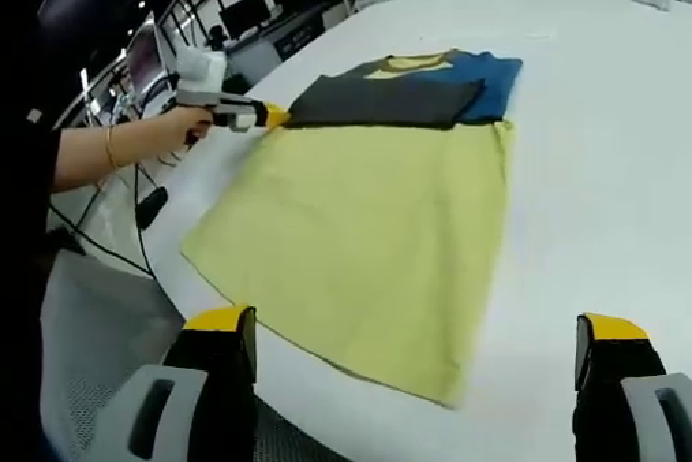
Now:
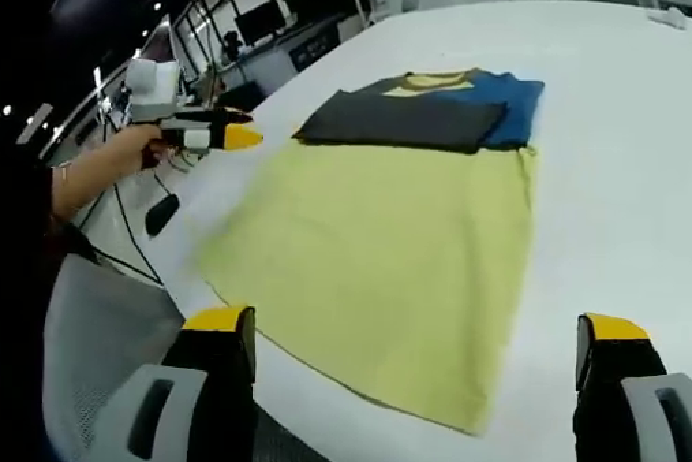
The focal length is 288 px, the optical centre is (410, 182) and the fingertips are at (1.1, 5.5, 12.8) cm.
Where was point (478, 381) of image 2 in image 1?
[452, 353]
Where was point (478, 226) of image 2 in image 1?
[453, 200]
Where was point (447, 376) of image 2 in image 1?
[421, 348]
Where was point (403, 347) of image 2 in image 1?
[378, 320]
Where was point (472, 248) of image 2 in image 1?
[448, 220]
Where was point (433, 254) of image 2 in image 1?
[409, 228]
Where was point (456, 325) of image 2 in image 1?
[431, 298]
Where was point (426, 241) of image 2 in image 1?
[403, 215]
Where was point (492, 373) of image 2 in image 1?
[466, 345]
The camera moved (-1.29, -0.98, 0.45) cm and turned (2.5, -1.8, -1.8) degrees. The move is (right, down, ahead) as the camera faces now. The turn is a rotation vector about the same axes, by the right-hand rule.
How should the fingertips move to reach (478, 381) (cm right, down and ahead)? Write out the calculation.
Same point in image 1: (452, 353)
Lens distortion: too large to triangulate
Depth by eye ≈ 13.5 cm
Right of the camera ≈ 3.9 cm
Down from the camera ≈ 11.5 cm
From the fingertips = (right, down, depth) − fingertips = (3.9, 11.5, 13.5) − (1.1, 5.5, 12.8) = (2.8, 6.0, 0.7) cm
If I closed now, would that point be between the fingertips? no
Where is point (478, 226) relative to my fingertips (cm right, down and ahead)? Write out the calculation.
Same point in image 1: (453, 200)
Lens distortion: too large to triangulate
Depth by eye ≈ 21.9 cm
Right of the camera = (x − centre x) × depth / focal length = (478 − 410) × 21.9 / 288 = 5.2 cm
Down from the camera = (y − centre y) × depth / focal length = (226 − 182) × 21.9 / 288 = 3.3 cm
From the fingertips = (right, down, depth) − fingertips = (5.2, 3.3, 21.9) − (1.1, 5.5, 12.8) = (4.1, -2.2, 9.1) cm
If I closed now, would that point be between the fingertips? no
